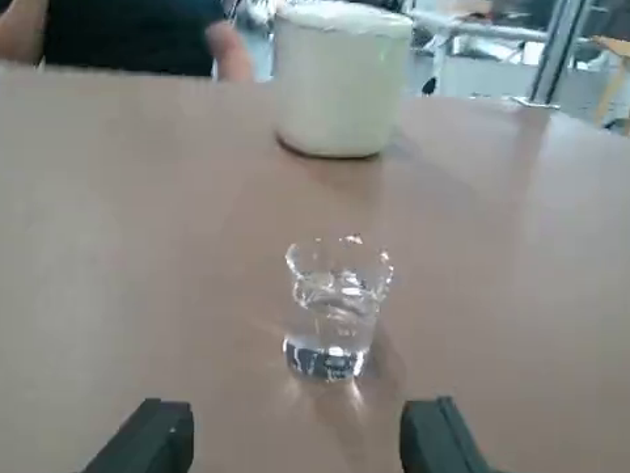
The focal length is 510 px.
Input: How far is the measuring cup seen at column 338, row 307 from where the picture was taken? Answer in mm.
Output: 237 millimeters.
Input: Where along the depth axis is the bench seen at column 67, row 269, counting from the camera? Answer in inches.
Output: 12.2 inches.
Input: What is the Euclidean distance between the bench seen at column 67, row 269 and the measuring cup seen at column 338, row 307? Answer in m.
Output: 0.176 meters.
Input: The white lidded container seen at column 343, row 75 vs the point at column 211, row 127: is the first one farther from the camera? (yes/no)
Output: No.
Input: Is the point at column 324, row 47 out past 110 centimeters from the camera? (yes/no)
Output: No.
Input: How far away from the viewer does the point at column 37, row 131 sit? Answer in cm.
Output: 50.0 centimeters.
